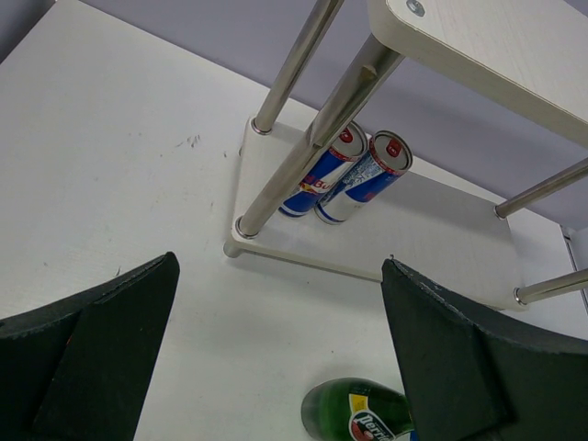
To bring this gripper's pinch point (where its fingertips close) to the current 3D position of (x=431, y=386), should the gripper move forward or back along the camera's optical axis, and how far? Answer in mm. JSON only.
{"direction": "back", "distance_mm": 53}

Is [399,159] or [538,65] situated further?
[399,159]

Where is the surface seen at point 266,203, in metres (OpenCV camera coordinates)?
(-0.026, -0.019, 0.360)

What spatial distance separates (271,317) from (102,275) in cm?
20.0

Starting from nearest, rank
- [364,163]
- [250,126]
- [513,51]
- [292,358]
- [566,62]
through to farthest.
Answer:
1. [513,51]
2. [566,62]
3. [364,163]
4. [292,358]
5. [250,126]

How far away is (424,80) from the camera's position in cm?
57.1

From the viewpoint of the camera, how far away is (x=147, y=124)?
0.489 meters

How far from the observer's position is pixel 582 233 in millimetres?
885

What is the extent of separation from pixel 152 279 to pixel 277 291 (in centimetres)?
35.1

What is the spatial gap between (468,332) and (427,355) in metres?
0.026

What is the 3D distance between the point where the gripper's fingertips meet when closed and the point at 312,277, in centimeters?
35.5

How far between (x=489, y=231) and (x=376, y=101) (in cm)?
29.6

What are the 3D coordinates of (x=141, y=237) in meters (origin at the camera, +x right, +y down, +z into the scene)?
(-0.178, 0.017, 0.422)

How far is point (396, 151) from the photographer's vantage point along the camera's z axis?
38.8 centimetres

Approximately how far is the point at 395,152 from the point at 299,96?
31.1 centimetres

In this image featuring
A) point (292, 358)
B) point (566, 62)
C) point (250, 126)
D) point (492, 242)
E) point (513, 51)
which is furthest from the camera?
point (492, 242)

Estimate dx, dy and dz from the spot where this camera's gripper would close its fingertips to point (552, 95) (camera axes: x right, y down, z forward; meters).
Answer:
(0.170, -0.099, 0.076)

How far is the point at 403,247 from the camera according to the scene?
0.508 m

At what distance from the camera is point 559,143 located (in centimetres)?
65.2

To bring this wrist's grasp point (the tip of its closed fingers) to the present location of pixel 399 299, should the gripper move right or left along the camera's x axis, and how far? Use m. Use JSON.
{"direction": "right", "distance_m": 0.043}

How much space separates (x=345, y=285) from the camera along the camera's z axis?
0.516 metres

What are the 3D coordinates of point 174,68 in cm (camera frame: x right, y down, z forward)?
(-18.3, -23.9, 55.1)

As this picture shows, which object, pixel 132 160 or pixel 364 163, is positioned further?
pixel 132 160

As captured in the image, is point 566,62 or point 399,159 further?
point 399,159

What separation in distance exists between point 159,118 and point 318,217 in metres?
0.263

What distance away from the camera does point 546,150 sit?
668 millimetres

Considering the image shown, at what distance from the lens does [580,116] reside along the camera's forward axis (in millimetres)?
229
